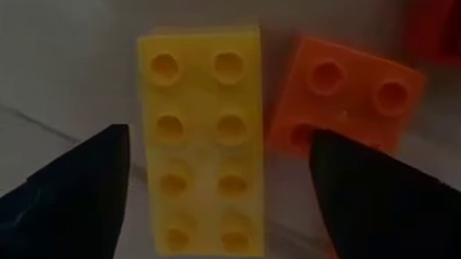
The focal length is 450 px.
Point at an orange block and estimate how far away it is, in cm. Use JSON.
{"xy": [351, 92], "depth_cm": 11.1}
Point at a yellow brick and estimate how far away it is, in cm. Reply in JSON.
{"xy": [201, 65], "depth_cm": 11.1}
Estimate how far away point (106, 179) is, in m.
0.084
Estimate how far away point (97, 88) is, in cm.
14.2
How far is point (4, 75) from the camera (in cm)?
14.6
